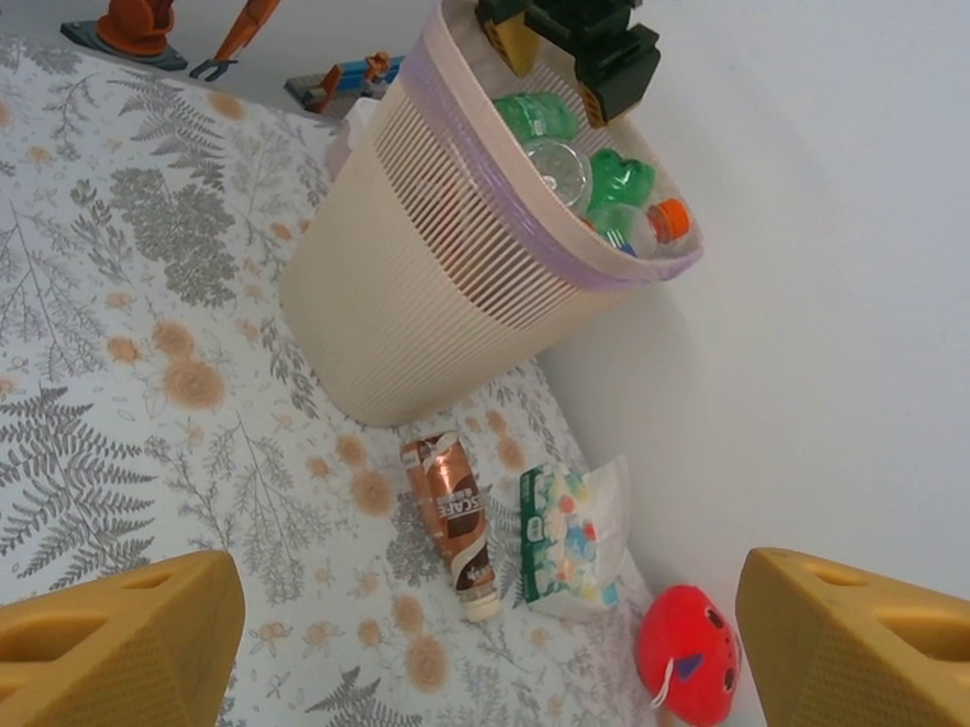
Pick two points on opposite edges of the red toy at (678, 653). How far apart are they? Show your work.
Real span ≈ 10.1 cm
Opposite edges: (636, 645), (740, 665)
Span in pixels = √((740 - 636)² + (665 - 645)²) = 106 px
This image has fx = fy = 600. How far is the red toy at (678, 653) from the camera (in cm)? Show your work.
Depth = focal length · real span / span in pixels = 600 · 10.1 / 106 = 57.2 cm
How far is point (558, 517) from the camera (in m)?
0.590
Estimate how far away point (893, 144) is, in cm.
57.6
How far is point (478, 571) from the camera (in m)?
0.513
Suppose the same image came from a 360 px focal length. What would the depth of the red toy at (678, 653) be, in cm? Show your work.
Depth = focal length · real span / span in pixels = 360 · 10.1 / 106 = 34.3 cm
